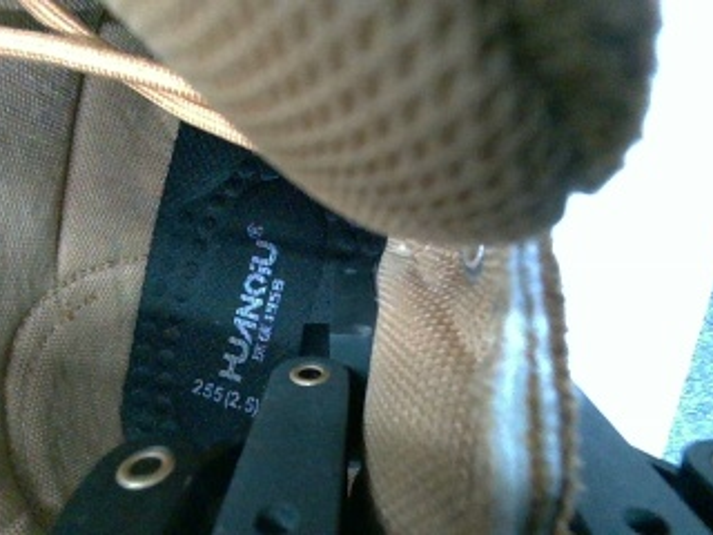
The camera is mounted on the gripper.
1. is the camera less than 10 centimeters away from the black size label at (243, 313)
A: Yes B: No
B
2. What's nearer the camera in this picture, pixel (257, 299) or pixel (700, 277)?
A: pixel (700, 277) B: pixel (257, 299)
B
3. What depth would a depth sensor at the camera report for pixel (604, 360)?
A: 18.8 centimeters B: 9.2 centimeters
A
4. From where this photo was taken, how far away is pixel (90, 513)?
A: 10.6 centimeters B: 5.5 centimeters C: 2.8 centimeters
B
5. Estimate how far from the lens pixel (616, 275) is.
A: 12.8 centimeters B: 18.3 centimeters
B
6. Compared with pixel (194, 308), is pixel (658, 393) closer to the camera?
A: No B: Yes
A
